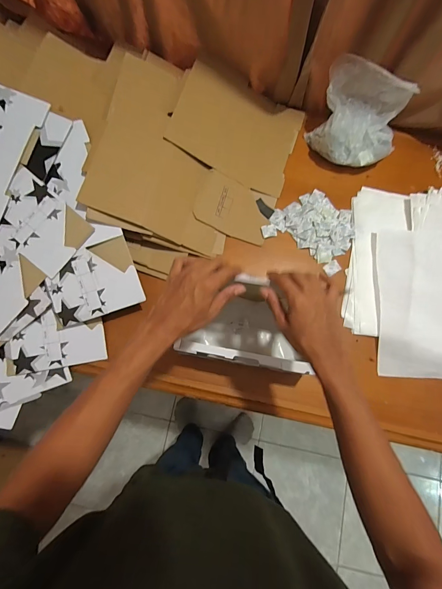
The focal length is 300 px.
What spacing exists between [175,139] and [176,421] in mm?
1136

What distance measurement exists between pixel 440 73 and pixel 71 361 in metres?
1.034

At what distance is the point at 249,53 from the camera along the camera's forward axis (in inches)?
28.04

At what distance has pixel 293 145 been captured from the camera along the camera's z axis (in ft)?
2.642

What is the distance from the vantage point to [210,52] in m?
0.744

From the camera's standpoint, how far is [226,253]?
742 millimetres

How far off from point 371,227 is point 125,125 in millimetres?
617

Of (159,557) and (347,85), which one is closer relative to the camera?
(159,557)

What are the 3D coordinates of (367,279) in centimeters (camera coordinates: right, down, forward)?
(34.5, -3.6, 71.3)

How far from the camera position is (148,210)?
67.8cm

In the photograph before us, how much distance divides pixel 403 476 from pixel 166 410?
114.6 centimetres

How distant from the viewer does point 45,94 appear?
2.290ft

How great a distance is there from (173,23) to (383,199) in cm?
63.9

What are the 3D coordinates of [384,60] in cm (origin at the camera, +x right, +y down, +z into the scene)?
(36.2, -51.8, 67.2)

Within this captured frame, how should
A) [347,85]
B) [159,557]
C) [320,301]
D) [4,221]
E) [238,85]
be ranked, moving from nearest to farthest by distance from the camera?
1. [159,557]
2. [320,301]
3. [4,221]
4. [347,85]
5. [238,85]

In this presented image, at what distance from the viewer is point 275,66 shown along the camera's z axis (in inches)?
29.25

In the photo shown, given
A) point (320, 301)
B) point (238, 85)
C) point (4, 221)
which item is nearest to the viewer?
point (320, 301)

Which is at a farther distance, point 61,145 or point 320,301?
point 61,145

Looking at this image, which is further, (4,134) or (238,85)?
(238,85)

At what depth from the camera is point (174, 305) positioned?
401mm

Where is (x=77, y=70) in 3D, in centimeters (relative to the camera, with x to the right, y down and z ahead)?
(-33.2, -51.9, 70.2)

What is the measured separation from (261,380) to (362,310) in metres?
0.282

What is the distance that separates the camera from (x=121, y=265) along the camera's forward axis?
2.102 ft
